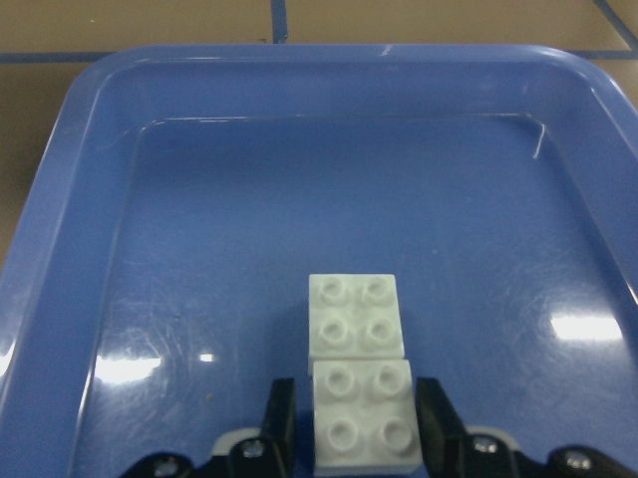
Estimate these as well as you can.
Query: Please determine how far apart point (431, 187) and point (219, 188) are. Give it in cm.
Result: 10.2 cm
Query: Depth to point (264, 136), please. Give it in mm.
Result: 241 mm
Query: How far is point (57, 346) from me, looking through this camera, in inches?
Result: 6.2 in
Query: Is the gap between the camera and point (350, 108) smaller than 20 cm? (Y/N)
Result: N
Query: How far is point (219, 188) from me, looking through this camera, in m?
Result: 0.219 m
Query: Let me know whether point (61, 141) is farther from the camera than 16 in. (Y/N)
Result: N
